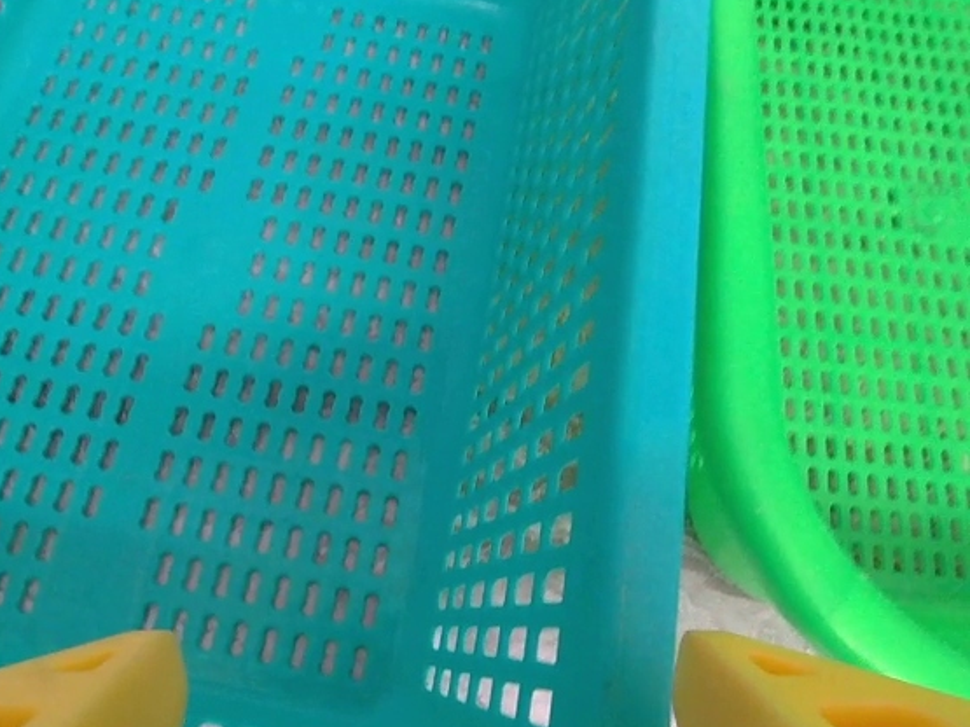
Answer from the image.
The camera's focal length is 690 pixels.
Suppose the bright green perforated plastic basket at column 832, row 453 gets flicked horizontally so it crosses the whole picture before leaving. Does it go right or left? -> left
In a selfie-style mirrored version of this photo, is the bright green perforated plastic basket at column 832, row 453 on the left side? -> yes
